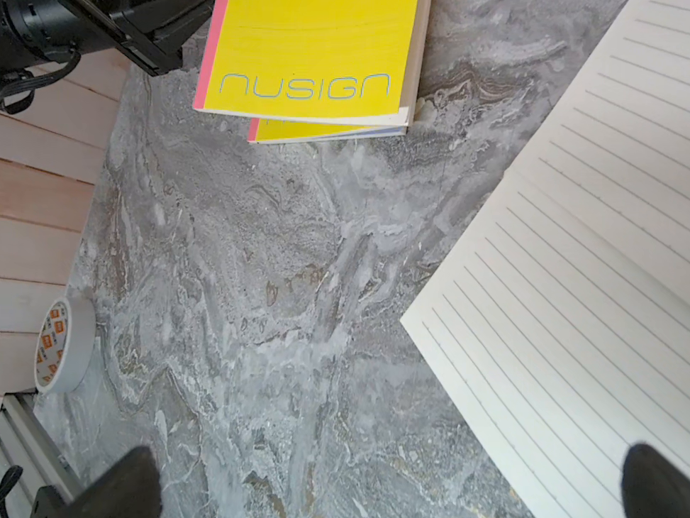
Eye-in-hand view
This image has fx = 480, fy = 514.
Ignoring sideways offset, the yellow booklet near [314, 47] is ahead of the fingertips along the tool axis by 230 millimetres.
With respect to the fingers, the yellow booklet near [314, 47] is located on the left.
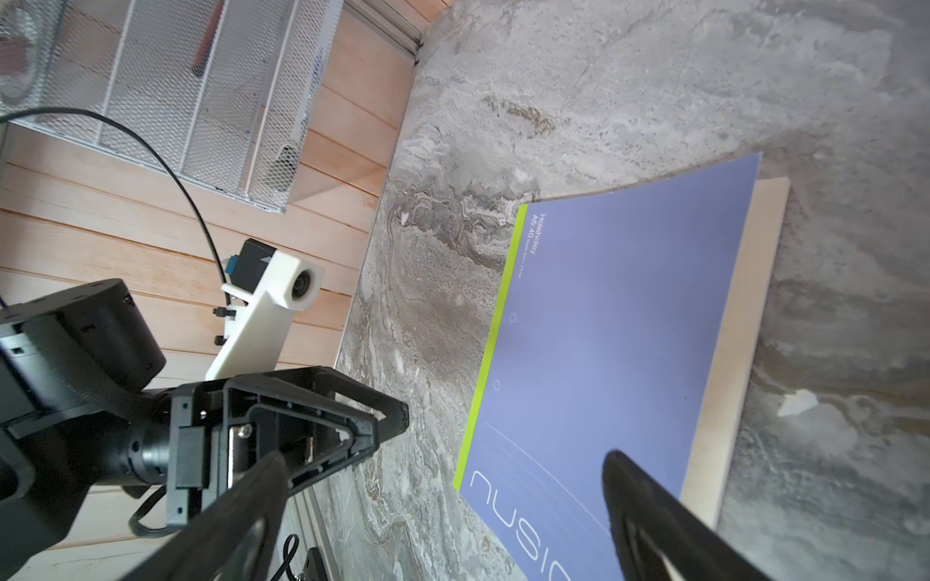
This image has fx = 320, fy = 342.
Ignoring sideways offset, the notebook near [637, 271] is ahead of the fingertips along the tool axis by 105 millimetres.
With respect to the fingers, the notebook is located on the right.
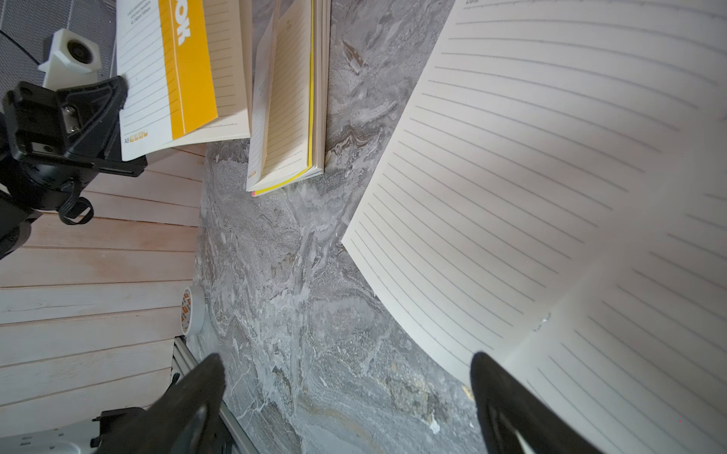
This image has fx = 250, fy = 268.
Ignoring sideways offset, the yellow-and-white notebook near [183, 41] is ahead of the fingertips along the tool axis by 176 millimetres.
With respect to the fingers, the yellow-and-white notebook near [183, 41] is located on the left.
